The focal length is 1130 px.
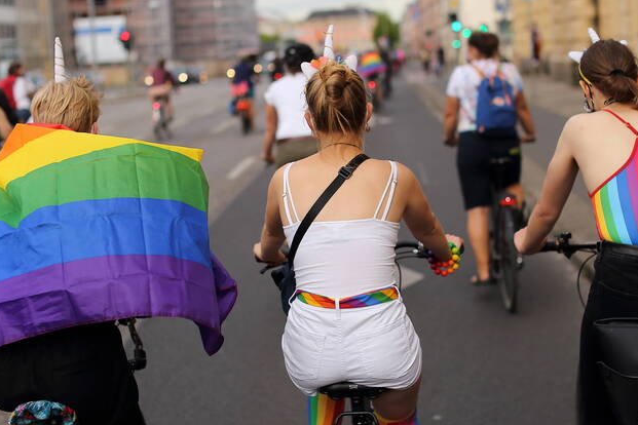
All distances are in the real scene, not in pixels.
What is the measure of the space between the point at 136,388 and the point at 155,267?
466mm

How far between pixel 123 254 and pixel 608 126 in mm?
1486

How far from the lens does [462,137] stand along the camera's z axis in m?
8.10

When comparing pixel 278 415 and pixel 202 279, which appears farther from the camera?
pixel 278 415

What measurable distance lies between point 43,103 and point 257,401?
2.81 meters

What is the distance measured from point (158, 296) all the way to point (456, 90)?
5.34m

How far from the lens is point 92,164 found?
3129mm

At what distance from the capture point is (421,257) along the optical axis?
12.7 ft

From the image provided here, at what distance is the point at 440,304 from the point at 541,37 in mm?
43100

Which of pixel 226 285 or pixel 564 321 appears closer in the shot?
pixel 226 285

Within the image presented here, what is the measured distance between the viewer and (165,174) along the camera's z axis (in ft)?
10.4

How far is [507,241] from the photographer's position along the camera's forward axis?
7.73 m

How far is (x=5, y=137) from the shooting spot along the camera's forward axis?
6.73m

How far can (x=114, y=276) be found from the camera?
118 inches

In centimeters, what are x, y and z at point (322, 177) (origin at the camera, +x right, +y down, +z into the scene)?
(1, -10, 333)

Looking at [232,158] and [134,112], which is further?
[134,112]

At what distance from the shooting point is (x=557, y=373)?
244 inches

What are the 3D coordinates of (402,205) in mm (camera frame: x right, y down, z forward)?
(247, -20, 3361)

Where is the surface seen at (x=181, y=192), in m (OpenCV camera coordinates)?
(-0.39, -0.06, 3.20)

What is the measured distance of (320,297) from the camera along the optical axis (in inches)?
129

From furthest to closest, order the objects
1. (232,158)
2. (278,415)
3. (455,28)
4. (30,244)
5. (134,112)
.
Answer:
(134,112)
(455,28)
(232,158)
(278,415)
(30,244)

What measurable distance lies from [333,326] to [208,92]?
58.6m

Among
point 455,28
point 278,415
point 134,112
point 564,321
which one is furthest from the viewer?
point 134,112
